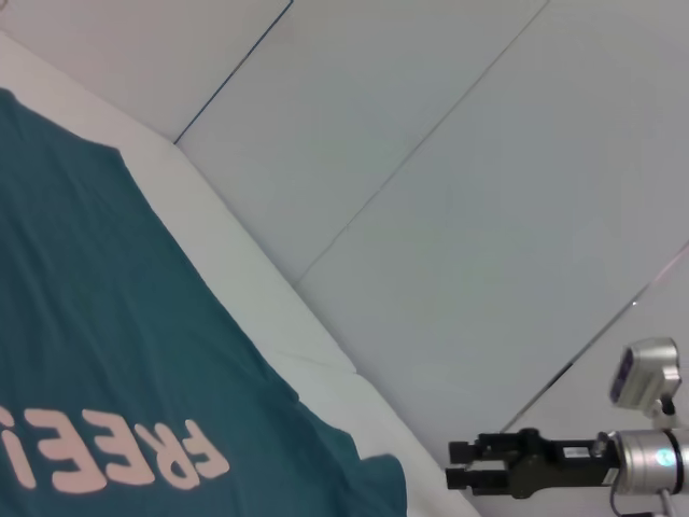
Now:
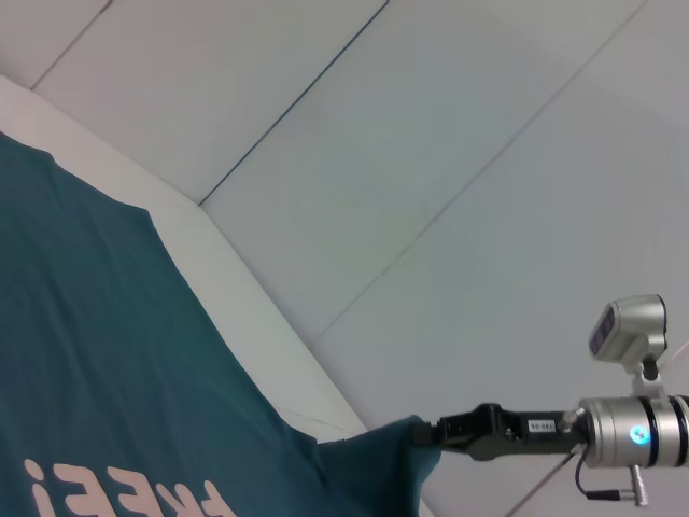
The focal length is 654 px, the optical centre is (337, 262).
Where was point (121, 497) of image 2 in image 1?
[97, 439]
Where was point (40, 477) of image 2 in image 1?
[10, 423]
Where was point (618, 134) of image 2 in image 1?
[602, 55]
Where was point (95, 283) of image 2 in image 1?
[64, 226]
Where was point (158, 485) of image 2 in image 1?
[137, 425]
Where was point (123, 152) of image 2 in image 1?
[91, 89]
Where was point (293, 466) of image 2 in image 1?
[277, 402]
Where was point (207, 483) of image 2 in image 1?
[188, 421]
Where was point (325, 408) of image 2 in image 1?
[310, 344]
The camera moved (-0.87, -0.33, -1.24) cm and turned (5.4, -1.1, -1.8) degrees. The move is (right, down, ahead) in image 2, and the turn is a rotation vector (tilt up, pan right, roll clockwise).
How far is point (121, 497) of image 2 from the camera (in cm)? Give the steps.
In image 1: (97, 439)
Lens distortion: small
Without the rotation = (97, 439) rotated by (-5.4, 1.1, 1.8) degrees = (98, 498)
Parallax in x = 98 - 121 = -23 px
Pixels from centre = 98 - 337 = -239 px
Depth = (focal length × move right - pixels from centre × move ahead) / parallax = (654 × (-0.87) - (-239) × (-1.24)) / (-23) = (-568.98 - 296.36) / (-23) = -865.34 / (-23) = 37.6 cm
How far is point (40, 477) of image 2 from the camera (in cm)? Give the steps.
In image 1: (10, 423)
Lens distortion: small
Without the rotation = (10, 423) rotated by (-5.4, 1.1, 1.8) degrees = (11, 478)
Parallax in x = 11 - 40 = -29 px
Pixels from centre = 11 - 337 = -326 px
Depth = (focal length × move right - pixels from centre × move ahead) / parallax = (654 × (-0.87) - (-326) × (-1.24)) / (-29) = (-568.98 - 404.24) / (-29) = -973.22 / (-29) = 33.6 cm
